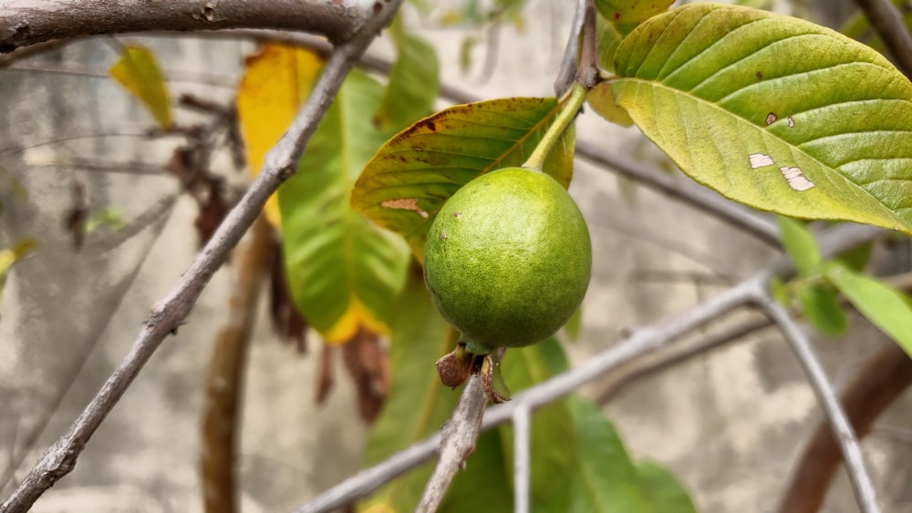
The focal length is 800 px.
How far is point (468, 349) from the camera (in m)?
0.189
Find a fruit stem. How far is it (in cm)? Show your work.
Pixel: (557, 127)
Opposite edges: (531, 168), (583, 86)
Size in the image = √((583 - 531)² + (168 - 86)²) = 97 px
Real size ≈ 2.4 cm
Depth = focal length · real size / size in the image = 800 · 2.4 / 97 = 19.8 cm
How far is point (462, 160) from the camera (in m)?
0.207
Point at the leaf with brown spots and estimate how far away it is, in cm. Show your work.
Pixel: (453, 159)
Opposite edges: (353, 207), (557, 110)
Size in the image = √((557 - 353)² + (207 - 110)²) = 226 px
Real size ≈ 5.8 cm
Depth = focal length · real size / size in the image = 800 · 5.8 / 226 = 20.5 cm
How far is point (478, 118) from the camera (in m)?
0.198
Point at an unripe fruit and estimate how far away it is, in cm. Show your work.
Pixel: (508, 259)
Opposite edges: (481, 353), (532, 169)
Size in the image = √((532 - 481)² + (353 - 169)²) = 191 px
Real size ≈ 4.4 cm
Depth = focal length · real size / size in the image = 800 · 4.4 / 191 = 18.4 cm
